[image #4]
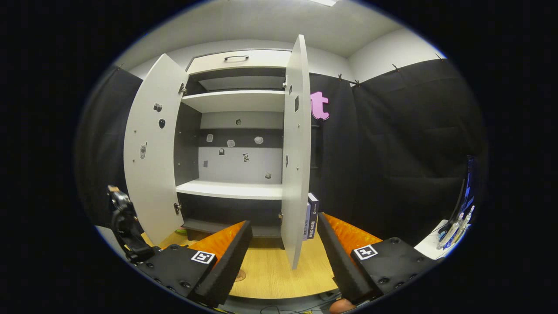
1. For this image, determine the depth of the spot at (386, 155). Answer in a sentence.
The estimated depth of the spot at (386, 155) from the camera is 842 mm.
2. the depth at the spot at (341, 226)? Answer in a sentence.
In this image, the depth of the spot at (341, 226) is roughly 107 mm.
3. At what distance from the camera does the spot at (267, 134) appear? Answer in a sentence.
Relative to the camera, the spot at (267, 134) sits at a depth of 830 mm.
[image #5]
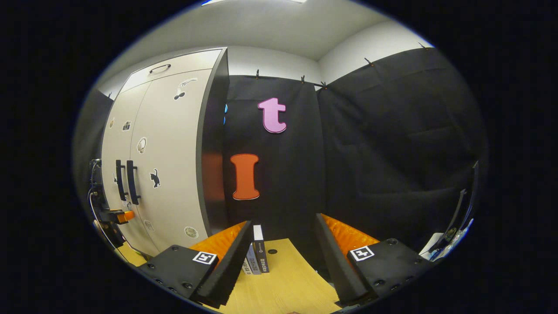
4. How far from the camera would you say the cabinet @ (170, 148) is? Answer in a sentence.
The distance from the camera to the cabinet @ (170, 148) is 285 mm.
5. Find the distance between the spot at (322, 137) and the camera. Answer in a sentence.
The spot at (322, 137) appears at a camera distance of 1067 mm.
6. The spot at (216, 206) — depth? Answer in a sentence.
In camera coordinates, the spot at (216, 206) has a depth of 435 mm.
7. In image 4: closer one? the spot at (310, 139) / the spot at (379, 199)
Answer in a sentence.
Looking at the spot at (310, 139) and the spot at (379, 199), what sits nearer the lens is the spot at (310, 139).
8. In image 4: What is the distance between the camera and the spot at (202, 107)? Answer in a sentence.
The spot at (202, 107) has a depth from the camera of 626 mm.
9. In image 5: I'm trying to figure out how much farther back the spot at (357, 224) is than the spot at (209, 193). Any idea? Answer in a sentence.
The spot at (357, 224) sits deeper in the scene than the spot at (209, 193), by 345 mm.
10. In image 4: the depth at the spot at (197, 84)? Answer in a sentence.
The distance between the lens and the spot at (197, 84) is 544 mm.
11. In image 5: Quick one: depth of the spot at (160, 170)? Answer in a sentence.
The distance from the camera to the spot at (160, 170) is 272 mm.
